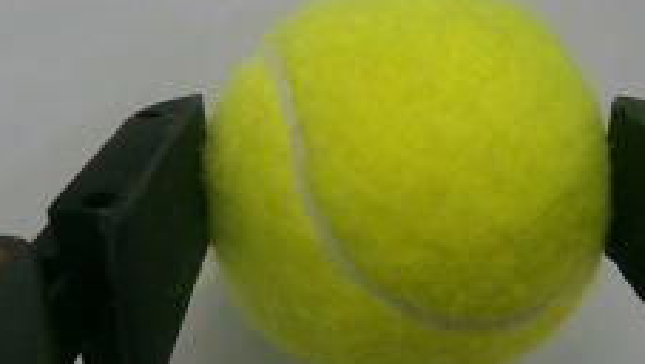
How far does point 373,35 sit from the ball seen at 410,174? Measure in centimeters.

Around 2.3 centimeters.

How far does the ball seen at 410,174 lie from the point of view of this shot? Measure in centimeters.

Approximately 8.6 centimeters.

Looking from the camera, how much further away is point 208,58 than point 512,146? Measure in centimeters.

Roughly 7.2 centimeters.

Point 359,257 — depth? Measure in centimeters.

8.9 centimeters.

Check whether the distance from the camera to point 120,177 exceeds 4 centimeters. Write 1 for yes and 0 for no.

1

